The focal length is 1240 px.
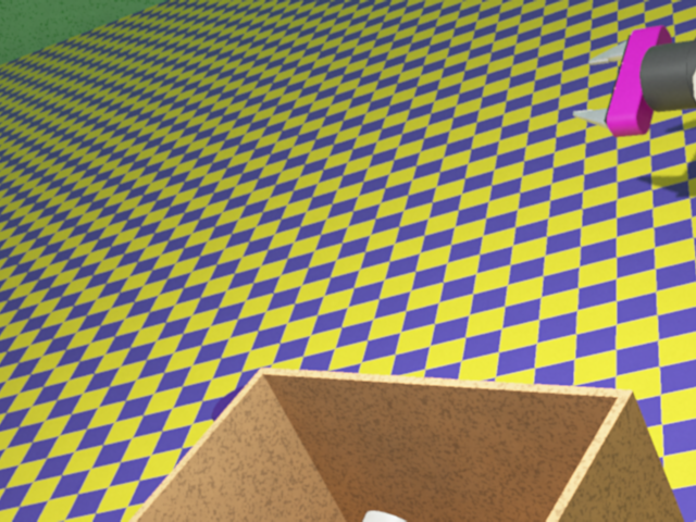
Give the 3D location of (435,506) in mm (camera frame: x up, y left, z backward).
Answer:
(-222, -79, -1122)

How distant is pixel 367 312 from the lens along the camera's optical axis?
1.609 m

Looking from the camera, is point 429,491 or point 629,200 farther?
point 629,200

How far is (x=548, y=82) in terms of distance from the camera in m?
1.978

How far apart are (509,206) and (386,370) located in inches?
13.49

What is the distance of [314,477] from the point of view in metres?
1.192

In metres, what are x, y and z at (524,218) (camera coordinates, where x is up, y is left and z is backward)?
(0.057, -0.234, -1.644)

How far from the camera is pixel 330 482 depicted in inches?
47.08

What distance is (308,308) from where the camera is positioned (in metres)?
1.685

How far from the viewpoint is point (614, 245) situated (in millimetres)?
1497

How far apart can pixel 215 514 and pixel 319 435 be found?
0.409 ft

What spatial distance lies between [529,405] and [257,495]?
0.299 meters

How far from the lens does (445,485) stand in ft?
3.586

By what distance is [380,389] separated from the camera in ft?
3.466

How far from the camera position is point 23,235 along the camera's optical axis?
7.920 feet

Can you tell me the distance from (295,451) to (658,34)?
0.626 metres

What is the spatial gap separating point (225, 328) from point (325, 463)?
0.584 m

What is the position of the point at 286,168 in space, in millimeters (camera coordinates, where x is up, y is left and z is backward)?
(160, 106, -2137)

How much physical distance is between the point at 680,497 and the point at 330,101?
4.452 ft
